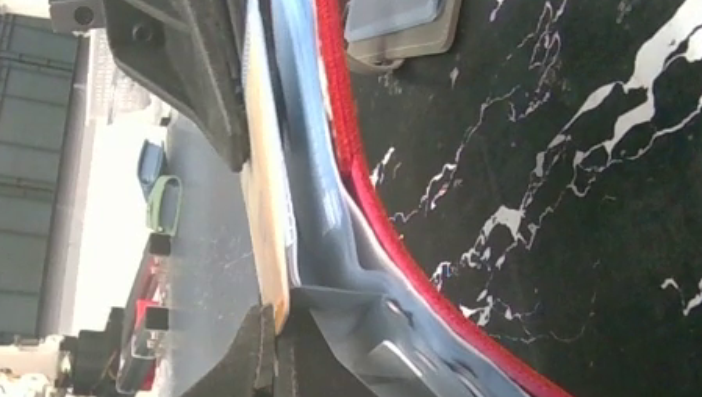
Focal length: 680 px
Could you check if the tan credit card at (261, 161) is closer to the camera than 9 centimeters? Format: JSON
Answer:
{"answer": false}
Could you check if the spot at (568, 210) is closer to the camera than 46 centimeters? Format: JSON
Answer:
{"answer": true}
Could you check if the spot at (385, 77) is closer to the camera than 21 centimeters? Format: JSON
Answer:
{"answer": false}
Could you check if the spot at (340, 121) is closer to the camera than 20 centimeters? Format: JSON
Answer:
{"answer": true}
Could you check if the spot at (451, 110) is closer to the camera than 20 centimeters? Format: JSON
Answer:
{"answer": false}
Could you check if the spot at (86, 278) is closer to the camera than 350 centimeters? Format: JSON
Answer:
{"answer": true}
